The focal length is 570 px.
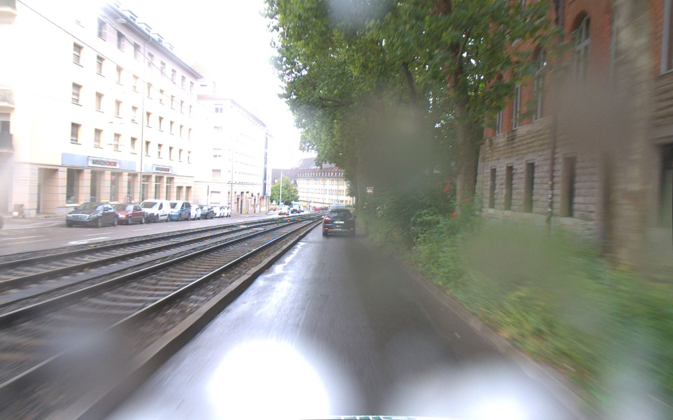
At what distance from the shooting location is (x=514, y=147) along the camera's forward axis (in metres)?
24.5

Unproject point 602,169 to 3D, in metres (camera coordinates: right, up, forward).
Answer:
(7.42, 1.00, 16.15)

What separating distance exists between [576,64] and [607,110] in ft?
19.7

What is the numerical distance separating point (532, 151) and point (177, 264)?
46.5ft

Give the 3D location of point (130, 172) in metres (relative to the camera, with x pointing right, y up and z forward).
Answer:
(-19.37, 3.00, 51.94)

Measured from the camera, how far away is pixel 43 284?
11.2m

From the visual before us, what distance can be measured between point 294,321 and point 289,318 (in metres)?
0.23

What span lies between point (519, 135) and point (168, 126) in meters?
47.4

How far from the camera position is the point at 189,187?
73.1 m

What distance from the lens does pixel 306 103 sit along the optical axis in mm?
32443

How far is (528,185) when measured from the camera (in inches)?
896

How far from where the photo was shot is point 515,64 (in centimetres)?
1187

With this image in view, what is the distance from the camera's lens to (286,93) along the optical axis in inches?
1262

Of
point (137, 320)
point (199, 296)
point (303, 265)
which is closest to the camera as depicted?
point (137, 320)

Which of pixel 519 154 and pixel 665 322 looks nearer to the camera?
pixel 665 322

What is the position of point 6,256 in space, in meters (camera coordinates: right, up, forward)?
(-8.55, -1.22, 14.40)

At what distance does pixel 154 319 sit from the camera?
7918 mm

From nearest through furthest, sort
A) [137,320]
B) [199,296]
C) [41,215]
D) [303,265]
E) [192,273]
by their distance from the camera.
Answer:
[137,320]
[199,296]
[192,273]
[303,265]
[41,215]

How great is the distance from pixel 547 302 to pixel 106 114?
46.3 metres

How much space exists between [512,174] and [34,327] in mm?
21731

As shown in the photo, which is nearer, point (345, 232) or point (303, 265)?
point (303, 265)

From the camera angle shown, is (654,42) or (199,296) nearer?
(654,42)

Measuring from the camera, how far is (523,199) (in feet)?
75.2
